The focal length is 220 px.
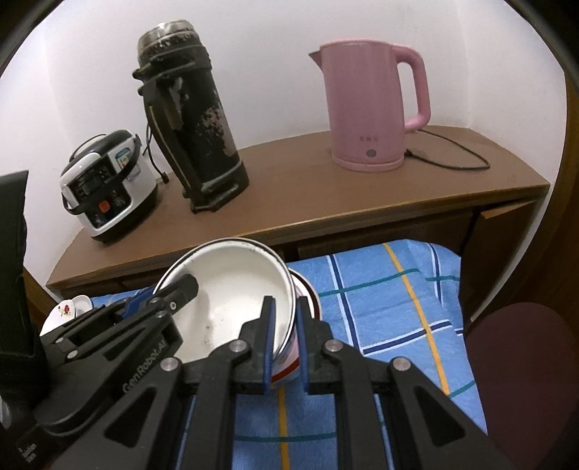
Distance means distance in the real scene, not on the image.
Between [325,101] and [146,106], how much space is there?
471 millimetres

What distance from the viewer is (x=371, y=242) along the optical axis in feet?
1.01

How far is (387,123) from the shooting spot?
0.953 feet

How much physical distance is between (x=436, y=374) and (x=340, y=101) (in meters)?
0.39

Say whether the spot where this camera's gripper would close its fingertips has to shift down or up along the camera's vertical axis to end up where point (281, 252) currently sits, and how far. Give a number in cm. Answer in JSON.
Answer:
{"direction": "up", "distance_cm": 2.8}

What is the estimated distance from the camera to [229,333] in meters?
0.15

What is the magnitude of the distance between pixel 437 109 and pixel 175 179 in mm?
845

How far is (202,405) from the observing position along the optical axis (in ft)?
0.16

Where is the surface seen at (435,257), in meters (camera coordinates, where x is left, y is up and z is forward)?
(-0.217, -0.014, 0.260)

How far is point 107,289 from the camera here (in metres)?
0.36

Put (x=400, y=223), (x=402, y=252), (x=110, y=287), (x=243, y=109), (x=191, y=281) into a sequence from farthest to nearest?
(x=243, y=109), (x=110, y=287), (x=400, y=223), (x=402, y=252), (x=191, y=281)

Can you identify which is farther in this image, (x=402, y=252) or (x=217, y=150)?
(x=217, y=150)

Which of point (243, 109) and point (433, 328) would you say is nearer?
point (433, 328)

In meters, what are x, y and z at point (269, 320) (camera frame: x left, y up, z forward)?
(0.006, -0.034, 0.100)

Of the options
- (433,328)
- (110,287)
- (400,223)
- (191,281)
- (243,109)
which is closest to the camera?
(191,281)

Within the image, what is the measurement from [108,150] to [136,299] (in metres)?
0.35

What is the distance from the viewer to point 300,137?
1.819 feet

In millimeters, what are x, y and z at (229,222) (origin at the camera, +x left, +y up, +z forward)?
(78, 36, 319)

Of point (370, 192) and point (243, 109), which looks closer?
point (370, 192)

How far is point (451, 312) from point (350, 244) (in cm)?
17.8

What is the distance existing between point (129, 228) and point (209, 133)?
0.28 m

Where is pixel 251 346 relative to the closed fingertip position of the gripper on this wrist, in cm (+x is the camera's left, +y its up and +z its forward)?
(1.4, -0.3, -4.7)

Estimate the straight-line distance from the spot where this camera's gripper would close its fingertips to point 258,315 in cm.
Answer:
3.5

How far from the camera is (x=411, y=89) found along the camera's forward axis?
46.1cm

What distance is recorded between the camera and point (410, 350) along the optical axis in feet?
0.58

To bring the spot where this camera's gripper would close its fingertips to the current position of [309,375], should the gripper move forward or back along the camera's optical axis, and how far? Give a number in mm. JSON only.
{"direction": "back", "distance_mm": 61}

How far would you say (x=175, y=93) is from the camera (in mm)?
229
